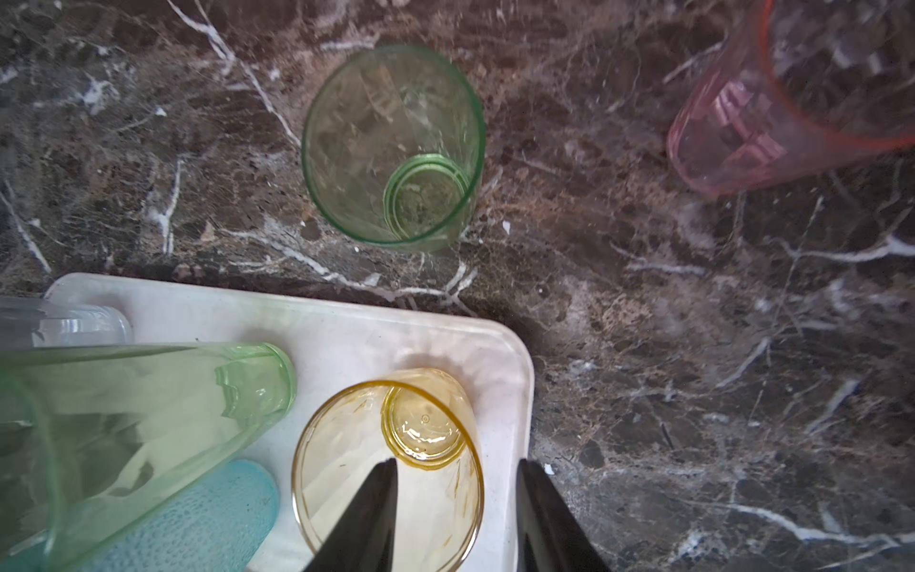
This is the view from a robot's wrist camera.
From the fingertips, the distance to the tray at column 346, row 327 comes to 15.8 cm.
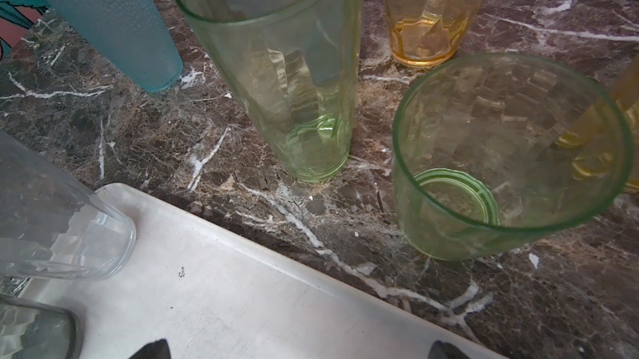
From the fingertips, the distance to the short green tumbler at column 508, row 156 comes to 15.9 cm.
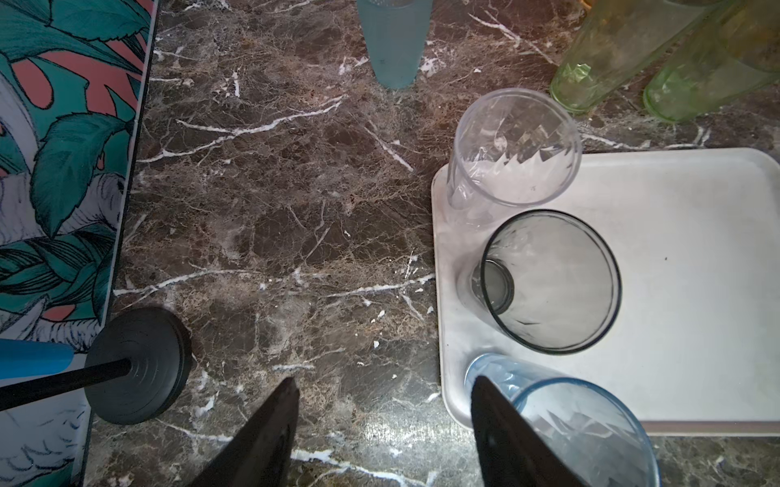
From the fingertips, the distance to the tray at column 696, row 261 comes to 39.2 cm.
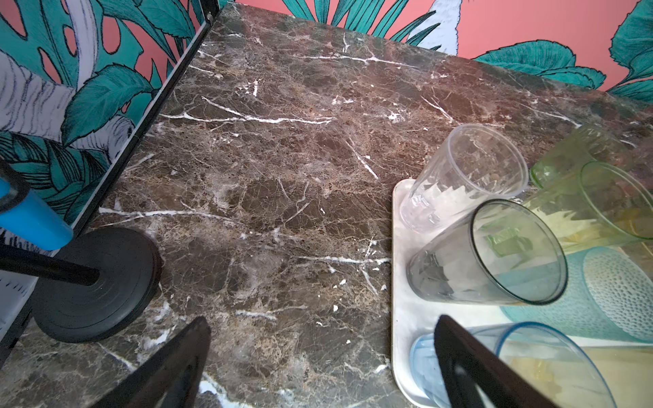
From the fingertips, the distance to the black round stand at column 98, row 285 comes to 28.3 cm.
